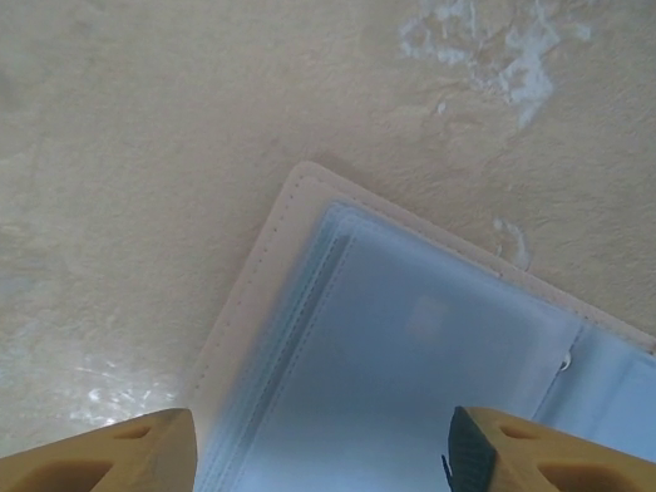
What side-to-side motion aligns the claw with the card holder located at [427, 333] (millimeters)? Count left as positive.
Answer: -26
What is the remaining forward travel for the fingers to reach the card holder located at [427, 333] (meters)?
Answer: 0.035
